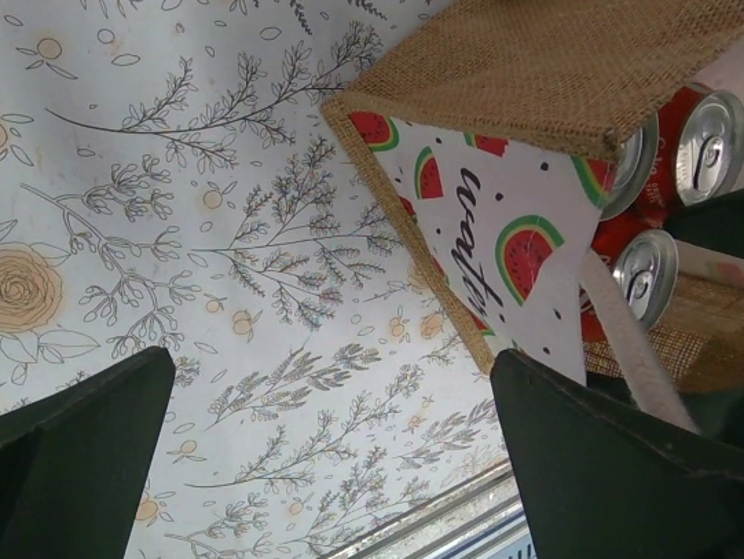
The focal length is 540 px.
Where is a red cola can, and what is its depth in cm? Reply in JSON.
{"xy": [702, 123], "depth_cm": 22.9}
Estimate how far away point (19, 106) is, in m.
0.213
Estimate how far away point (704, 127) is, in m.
0.230
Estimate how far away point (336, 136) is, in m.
0.278
